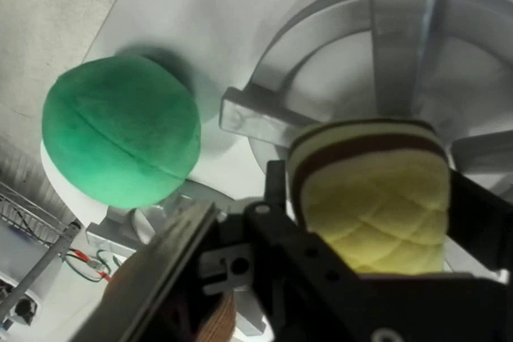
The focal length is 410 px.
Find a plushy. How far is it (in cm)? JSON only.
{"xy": [380, 202], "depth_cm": 12.6}
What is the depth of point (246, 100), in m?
0.17
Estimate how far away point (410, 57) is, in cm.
13.6
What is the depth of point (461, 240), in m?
0.14
